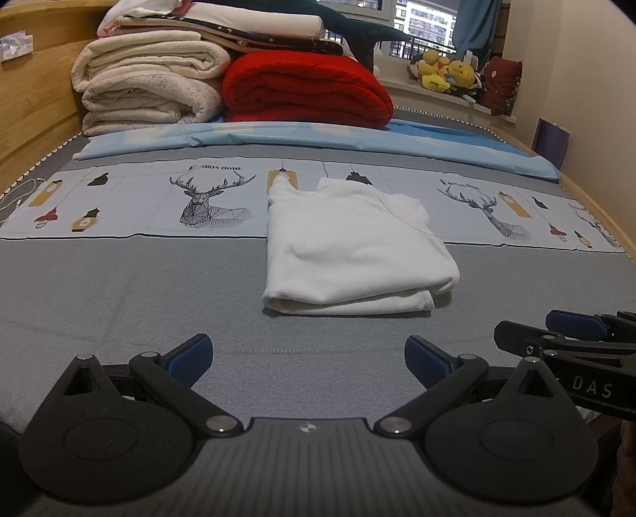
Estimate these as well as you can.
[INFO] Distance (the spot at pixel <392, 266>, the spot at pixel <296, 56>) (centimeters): 79.8
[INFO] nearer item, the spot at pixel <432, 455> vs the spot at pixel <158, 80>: spot at pixel <432, 455>
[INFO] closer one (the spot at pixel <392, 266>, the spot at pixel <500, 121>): spot at pixel <392, 266>
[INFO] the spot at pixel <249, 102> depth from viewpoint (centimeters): 83.4
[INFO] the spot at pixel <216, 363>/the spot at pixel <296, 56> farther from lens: spot at pixel <296, 56>
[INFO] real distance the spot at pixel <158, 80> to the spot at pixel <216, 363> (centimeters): 89.5
